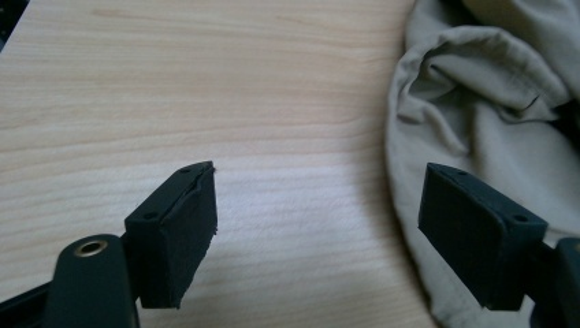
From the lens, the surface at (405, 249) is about 12.9 cm away.
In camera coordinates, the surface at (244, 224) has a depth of 12.5 cm.
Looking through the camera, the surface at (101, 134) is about 14.0 cm away.
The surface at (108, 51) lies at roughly 17.1 cm from the camera.
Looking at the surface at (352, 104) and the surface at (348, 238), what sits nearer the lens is the surface at (348, 238).
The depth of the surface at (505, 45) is 14.4 cm.
